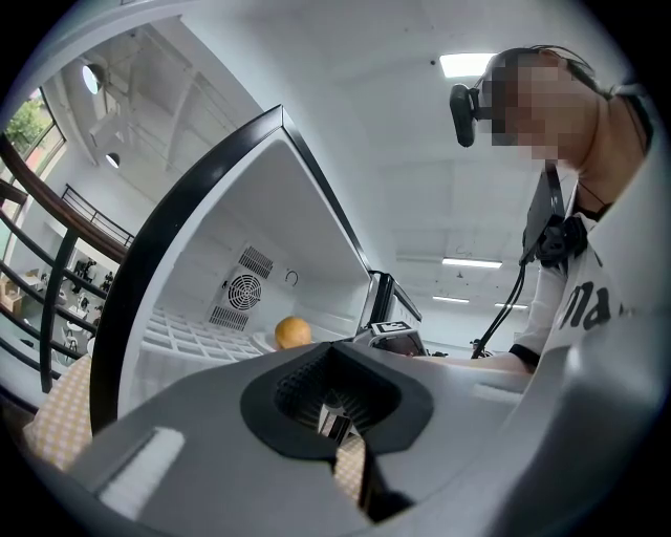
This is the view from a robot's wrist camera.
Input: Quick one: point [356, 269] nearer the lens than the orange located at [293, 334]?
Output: no
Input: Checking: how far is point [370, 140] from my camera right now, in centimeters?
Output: approximately 207.9 cm
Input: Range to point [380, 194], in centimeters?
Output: approximately 280.9 cm
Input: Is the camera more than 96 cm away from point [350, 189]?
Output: yes
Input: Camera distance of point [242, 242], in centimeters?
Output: approximately 31.1 cm
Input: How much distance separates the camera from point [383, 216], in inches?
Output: approximately 122.1 in
